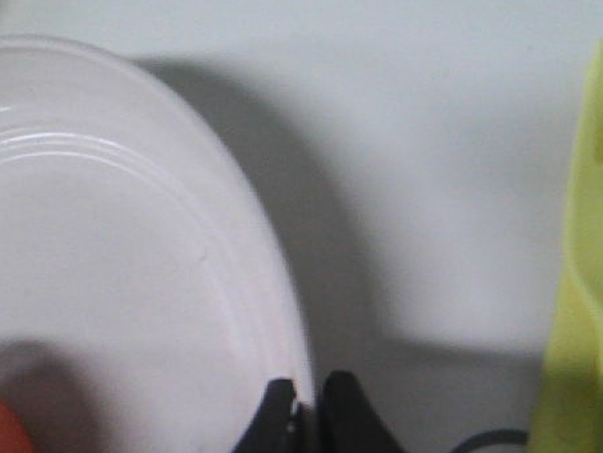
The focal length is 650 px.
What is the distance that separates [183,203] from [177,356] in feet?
0.119

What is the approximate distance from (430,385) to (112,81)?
10.2cm

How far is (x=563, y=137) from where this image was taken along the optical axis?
14.2 cm

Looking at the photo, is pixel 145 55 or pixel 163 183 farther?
pixel 145 55

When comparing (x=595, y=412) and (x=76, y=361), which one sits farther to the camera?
(x=76, y=361)

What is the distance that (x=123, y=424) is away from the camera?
0.511 feet

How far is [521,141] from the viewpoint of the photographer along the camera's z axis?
146 millimetres

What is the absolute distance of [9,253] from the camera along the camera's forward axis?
0.180 metres

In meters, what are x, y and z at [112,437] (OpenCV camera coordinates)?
(-0.045, 0.050, 0.156)

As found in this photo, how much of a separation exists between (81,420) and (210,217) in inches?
2.35

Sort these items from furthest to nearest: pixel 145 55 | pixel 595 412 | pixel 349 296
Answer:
pixel 145 55 → pixel 349 296 → pixel 595 412

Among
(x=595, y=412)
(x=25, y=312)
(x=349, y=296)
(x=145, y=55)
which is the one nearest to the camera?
(x=595, y=412)

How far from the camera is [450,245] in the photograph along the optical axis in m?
0.145

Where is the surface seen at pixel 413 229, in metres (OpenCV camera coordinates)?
(0.026, 0.001, 0.150)

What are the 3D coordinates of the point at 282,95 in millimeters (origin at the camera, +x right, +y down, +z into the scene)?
(-5, -35, 175)

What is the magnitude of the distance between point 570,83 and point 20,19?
0.176 m

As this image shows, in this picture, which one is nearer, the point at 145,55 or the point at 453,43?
the point at 453,43

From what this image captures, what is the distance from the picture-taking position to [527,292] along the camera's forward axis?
0.136m

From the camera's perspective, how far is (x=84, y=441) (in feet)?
0.520

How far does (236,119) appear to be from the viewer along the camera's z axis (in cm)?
17.8

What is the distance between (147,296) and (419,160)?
2.88 inches

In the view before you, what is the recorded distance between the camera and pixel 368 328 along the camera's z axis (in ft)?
0.481

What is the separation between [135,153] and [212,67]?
0.124ft
